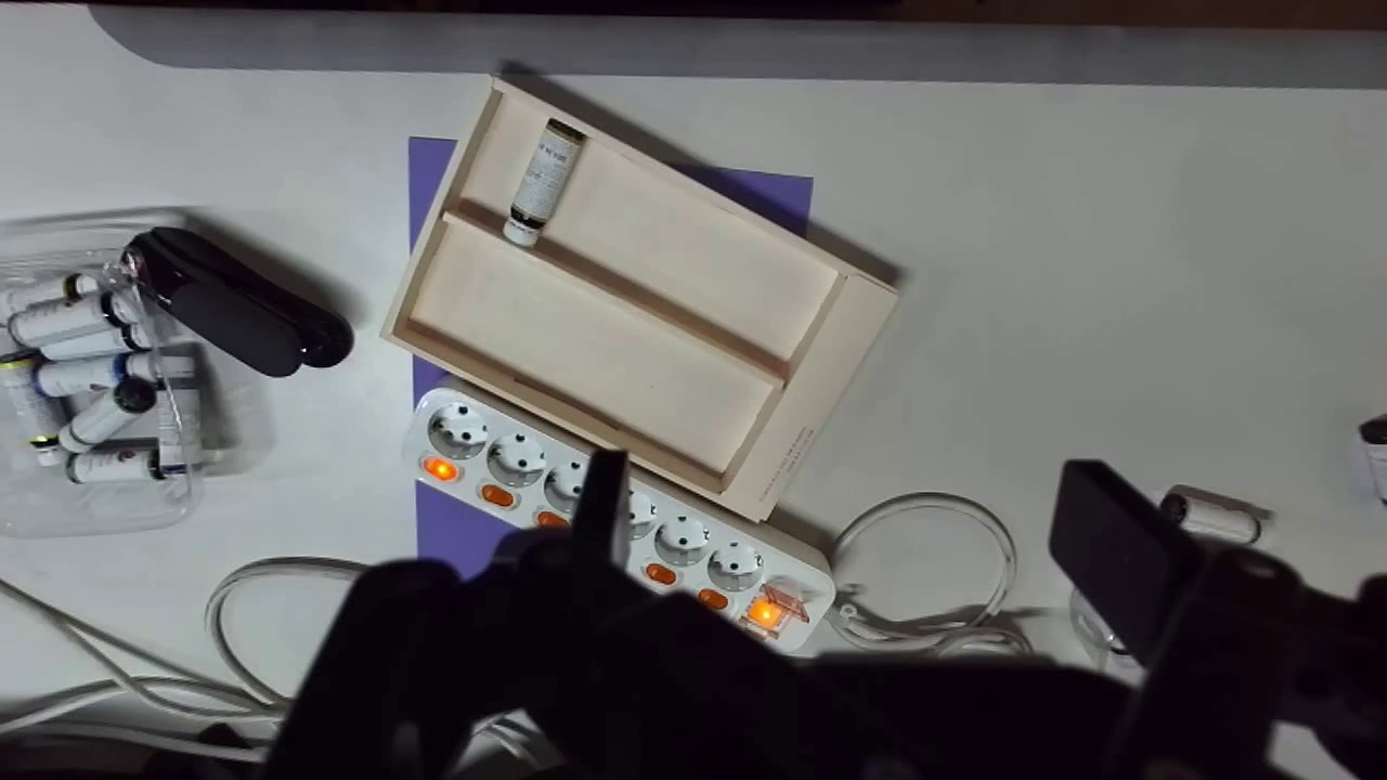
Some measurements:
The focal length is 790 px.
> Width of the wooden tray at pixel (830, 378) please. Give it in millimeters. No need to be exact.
183
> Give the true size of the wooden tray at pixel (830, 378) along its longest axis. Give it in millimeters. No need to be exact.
285
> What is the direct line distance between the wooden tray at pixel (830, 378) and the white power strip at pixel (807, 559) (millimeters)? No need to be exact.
130
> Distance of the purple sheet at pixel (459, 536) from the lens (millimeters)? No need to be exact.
589
